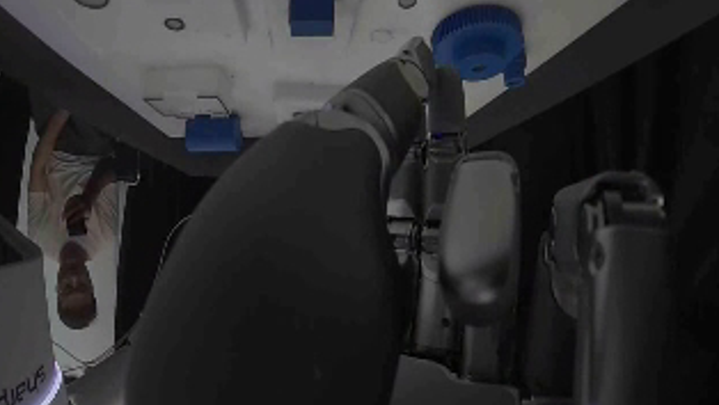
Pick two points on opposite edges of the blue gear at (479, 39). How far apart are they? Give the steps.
True size ≈ 4.3 cm
Opposite edges: (479, 5), (479, 78)
Size in the image = 78 - 5 = 73 px
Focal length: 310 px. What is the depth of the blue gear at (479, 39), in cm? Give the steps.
Distance from the camera = focal length * true size / size in the image = 310 * 4.3 / 73 = 18.3 cm
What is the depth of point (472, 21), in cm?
16.3
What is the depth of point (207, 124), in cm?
30.0
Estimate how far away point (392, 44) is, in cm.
20.7
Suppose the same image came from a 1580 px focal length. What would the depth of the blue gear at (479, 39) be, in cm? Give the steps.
Distance from the camera = focal length * true size / size in the image = 1580 * 4.3 / 73 = 93.1 cm
